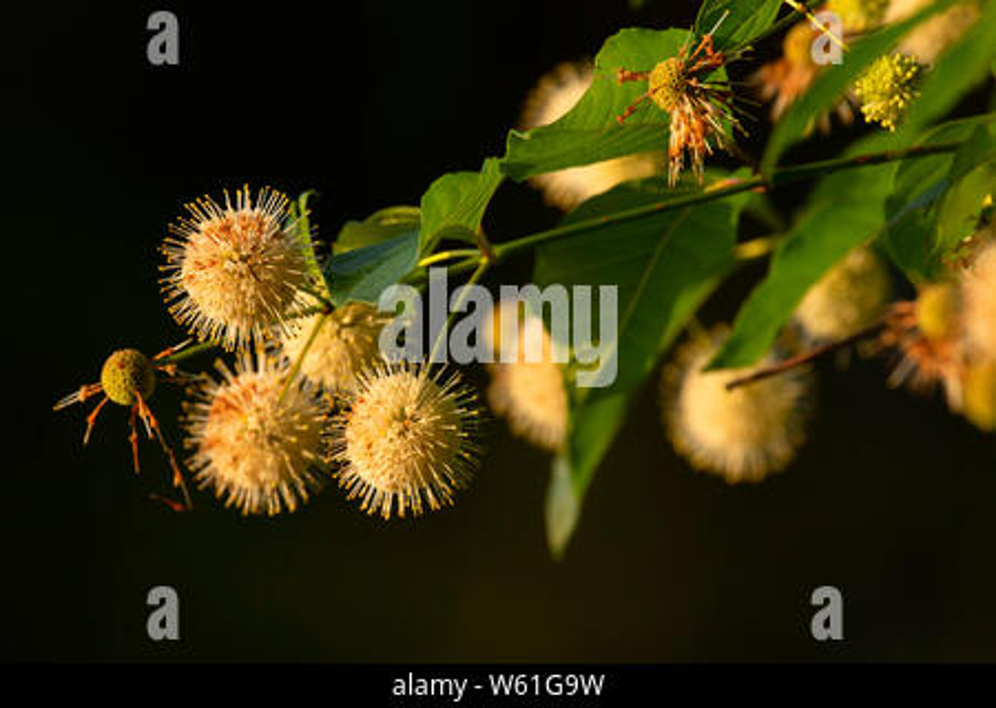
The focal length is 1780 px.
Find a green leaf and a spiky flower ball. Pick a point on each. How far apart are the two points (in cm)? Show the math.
Green leaf: at (642, 313), depth: about 37.9 cm
Spiky flower ball: at (235, 268), depth: about 35.2 cm
Offset in the image plane: about 8.3 cm
Depth offset = 37.9 - 35.2 = 2.7 cm
Straight-line distance = sqrt(offset in the image plane^2 + depth offset^2) = sqrt(8.3^2 + 2.7^2) = 8.7 cm
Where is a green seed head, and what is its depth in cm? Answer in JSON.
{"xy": [888, 89], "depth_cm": 36.1}
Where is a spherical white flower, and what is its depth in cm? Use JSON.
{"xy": [257, 436], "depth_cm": 37.2}
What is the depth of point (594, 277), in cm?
37.8
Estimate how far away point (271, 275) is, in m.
0.352
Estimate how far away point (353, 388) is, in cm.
37.4
